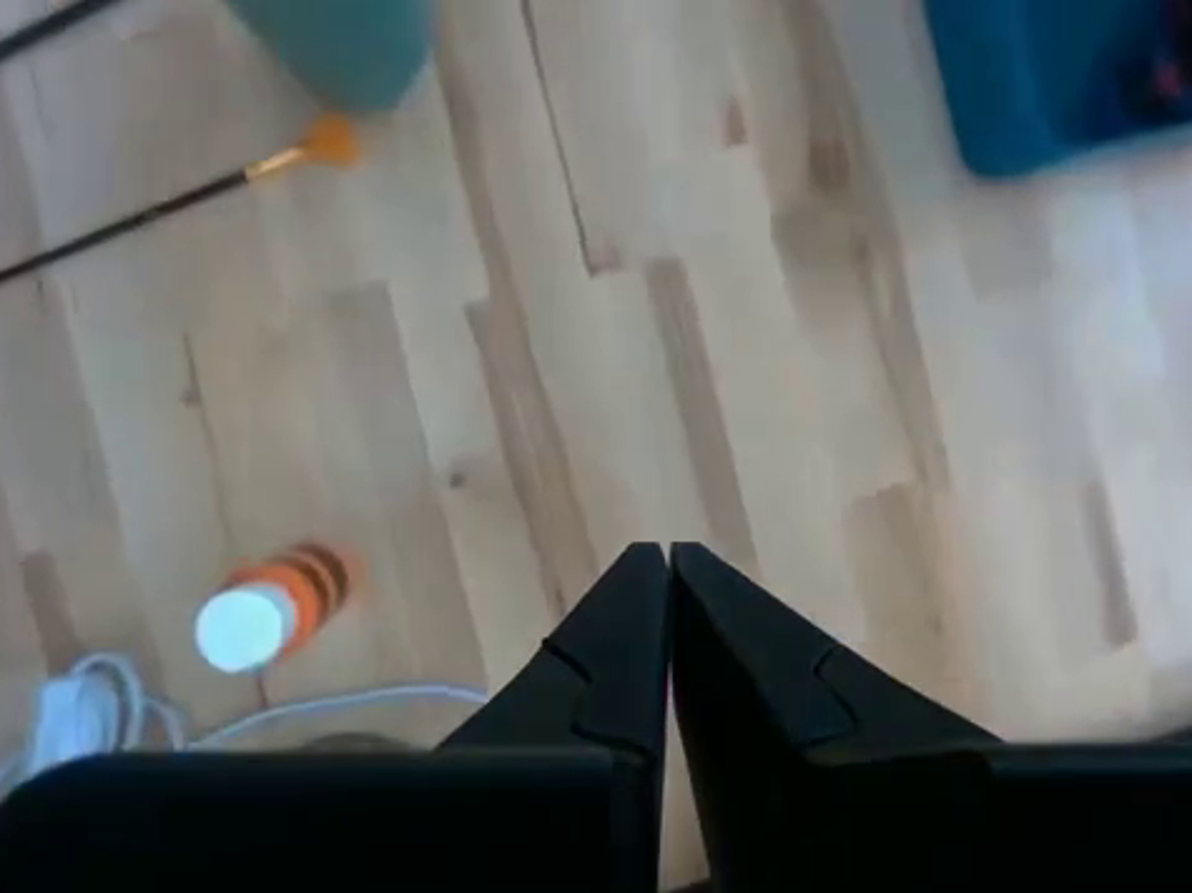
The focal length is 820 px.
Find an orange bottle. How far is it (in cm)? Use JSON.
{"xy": [284, 593], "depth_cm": 27.7}
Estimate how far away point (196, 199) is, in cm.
34.8
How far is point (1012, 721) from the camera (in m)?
0.386
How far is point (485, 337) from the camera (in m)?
0.362
